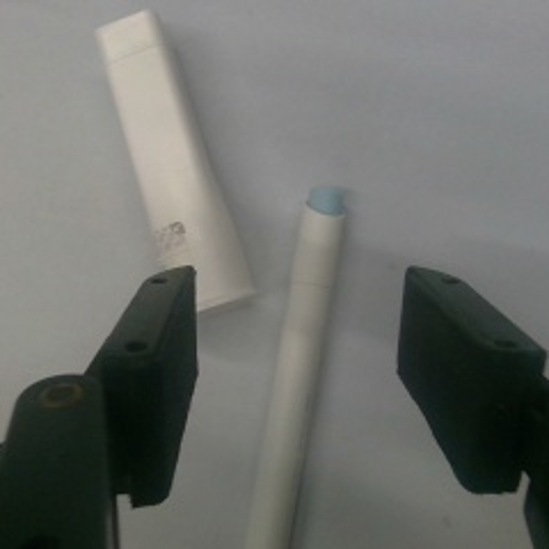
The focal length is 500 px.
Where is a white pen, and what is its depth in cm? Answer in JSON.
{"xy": [298, 378], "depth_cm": 14.8}
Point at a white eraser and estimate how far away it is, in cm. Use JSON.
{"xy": [174, 161], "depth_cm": 13.7}
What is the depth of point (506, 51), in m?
0.148
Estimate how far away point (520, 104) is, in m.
0.147
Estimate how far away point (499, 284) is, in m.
0.146
